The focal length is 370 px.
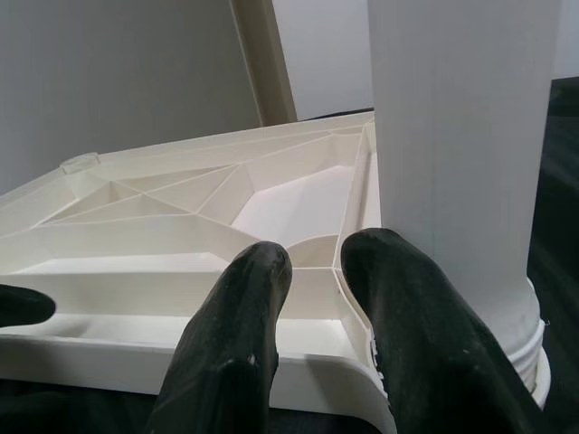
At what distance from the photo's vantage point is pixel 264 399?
62 millimetres

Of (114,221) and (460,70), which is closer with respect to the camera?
(460,70)

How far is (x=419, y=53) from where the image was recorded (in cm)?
7.2

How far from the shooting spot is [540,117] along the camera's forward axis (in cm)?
7.5

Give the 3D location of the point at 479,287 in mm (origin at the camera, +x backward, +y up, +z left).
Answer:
(-92, -19, -48)

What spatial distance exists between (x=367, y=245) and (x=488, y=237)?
0.092 ft

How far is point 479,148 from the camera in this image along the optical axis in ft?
0.242

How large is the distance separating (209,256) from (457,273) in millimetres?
176

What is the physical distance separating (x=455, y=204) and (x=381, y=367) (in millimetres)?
39

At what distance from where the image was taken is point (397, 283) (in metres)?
0.072

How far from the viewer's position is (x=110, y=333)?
199 millimetres

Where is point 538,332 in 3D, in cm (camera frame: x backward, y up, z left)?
(-9.9, -3.3, -6.7)

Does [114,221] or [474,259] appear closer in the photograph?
[474,259]

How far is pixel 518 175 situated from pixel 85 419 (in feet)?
0.633

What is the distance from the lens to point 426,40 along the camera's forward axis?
70 millimetres

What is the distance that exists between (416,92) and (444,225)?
32 millimetres

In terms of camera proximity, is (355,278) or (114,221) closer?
(355,278)

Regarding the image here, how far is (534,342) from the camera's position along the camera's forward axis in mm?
98

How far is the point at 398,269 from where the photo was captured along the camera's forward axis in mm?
74

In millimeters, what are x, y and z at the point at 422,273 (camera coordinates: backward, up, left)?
(-71, -12, -26)
